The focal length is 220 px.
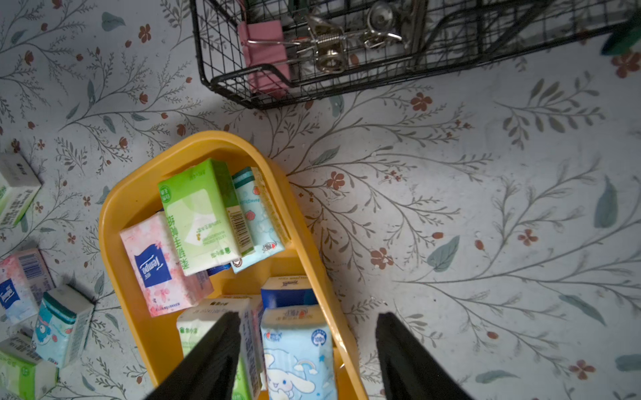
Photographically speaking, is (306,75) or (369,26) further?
(306,75)

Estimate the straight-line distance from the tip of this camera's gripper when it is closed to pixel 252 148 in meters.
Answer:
0.106

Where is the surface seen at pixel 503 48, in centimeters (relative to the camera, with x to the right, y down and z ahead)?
(14.6, -10.4, 16.9)

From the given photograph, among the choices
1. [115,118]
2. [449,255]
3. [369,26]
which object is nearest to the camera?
[369,26]

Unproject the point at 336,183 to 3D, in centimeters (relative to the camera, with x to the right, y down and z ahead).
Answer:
(2.4, -1.1, 20.9)

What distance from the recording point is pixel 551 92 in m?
0.167

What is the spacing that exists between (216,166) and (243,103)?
5.6 centimetres

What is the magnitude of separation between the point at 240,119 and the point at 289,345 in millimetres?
191

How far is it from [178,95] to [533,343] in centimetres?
39.1

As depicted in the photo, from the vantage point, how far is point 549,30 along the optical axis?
16.2cm

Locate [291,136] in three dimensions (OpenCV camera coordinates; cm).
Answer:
(-1.8, -5.3, 21.5)

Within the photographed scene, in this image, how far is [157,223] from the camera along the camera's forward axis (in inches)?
7.14

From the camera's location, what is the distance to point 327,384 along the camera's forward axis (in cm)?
16.3

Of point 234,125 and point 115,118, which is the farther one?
point 115,118

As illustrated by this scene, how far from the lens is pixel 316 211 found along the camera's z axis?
0.216 metres

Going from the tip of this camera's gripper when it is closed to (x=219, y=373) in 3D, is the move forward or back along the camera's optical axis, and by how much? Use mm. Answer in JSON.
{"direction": "back", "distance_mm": 19}

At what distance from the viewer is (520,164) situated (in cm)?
17.5

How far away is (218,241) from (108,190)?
8.16 inches

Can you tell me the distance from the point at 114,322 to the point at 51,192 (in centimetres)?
17.9

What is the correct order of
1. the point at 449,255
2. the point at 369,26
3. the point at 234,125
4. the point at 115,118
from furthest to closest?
the point at 115,118, the point at 234,125, the point at 449,255, the point at 369,26

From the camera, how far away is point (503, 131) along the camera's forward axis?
0.577ft

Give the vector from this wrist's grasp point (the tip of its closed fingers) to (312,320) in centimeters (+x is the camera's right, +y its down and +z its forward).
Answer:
(0.1, 3.5, 7.1)

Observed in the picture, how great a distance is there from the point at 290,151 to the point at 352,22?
11.5 centimetres

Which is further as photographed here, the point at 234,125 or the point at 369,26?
the point at 234,125

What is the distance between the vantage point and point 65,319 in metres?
0.265

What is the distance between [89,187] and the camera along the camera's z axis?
0.278 meters

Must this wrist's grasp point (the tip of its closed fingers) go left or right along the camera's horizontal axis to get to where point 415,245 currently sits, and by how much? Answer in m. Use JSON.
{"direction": "right", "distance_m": 0.092}
